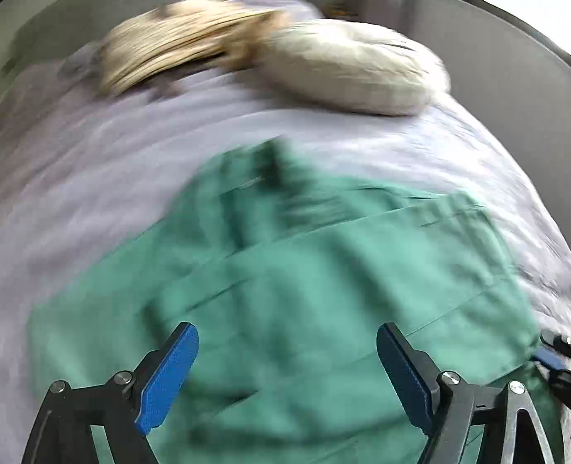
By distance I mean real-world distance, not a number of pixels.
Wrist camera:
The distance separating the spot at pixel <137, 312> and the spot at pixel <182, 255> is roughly 0.063m.
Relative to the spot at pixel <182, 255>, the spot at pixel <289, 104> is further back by 0.174m.
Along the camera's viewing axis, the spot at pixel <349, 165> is 0.280m out.
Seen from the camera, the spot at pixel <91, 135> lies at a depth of 0.317m.
